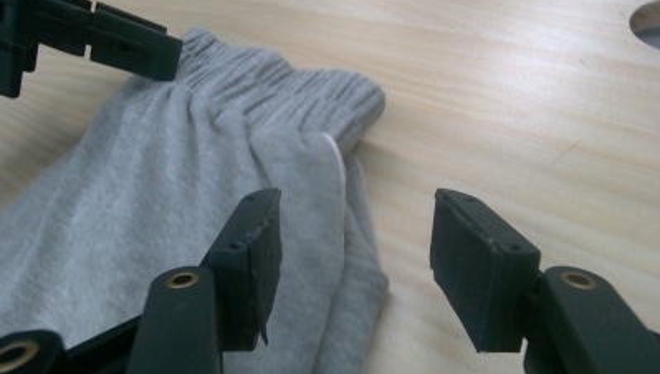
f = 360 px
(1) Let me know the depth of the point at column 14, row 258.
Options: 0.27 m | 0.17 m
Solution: 0.17 m
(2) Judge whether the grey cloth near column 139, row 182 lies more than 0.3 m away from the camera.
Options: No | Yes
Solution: No
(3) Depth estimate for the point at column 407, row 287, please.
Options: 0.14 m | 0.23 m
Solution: 0.14 m
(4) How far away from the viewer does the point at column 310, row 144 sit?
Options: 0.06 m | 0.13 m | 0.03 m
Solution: 0.13 m
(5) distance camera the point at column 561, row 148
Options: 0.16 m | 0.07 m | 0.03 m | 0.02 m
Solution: 0.16 m
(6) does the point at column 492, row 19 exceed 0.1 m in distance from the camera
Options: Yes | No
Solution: Yes
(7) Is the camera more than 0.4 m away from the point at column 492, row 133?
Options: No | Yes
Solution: No
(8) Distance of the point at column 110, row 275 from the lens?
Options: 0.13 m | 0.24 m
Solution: 0.13 m
